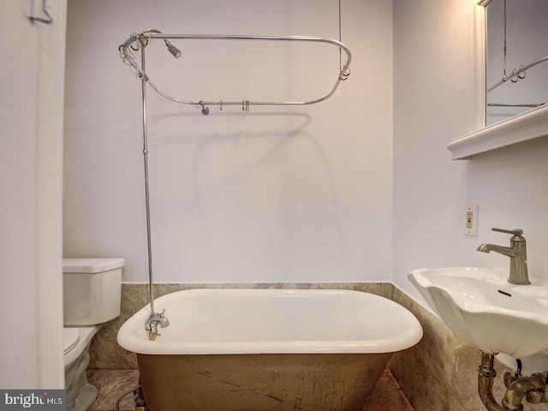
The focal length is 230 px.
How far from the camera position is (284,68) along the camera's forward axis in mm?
1592

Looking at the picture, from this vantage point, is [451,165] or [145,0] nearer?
[451,165]

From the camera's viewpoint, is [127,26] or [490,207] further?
[127,26]

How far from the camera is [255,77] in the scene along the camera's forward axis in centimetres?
159

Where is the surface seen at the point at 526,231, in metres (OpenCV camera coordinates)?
(0.81, 0.08, 0.75)

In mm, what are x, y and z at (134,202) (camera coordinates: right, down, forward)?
(-951, -20, 1587)

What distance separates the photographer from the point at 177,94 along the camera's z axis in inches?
62.5

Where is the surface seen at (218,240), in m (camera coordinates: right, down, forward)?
(-0.38, 0.24, 1.60)

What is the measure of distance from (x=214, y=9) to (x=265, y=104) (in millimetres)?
763

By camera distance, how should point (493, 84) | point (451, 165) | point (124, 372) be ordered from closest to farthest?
point (493, 84)
point (451, 165)
point (124, 372)

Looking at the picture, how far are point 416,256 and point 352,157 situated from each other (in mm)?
729

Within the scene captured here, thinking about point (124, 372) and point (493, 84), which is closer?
point (493, 84)

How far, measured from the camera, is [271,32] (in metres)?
1.59

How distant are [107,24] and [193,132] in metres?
0.93

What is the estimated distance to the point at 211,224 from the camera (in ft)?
5.24

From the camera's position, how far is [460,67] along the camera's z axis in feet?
3.35

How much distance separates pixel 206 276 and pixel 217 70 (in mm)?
1406

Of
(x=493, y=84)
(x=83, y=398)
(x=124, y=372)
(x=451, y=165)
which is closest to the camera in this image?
(x=493, y=84)

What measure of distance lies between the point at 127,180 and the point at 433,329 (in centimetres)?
199

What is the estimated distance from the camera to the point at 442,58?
1.14 metres

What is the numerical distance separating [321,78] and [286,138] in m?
0.48

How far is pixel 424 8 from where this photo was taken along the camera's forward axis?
1.27 meters

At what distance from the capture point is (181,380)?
1001mm
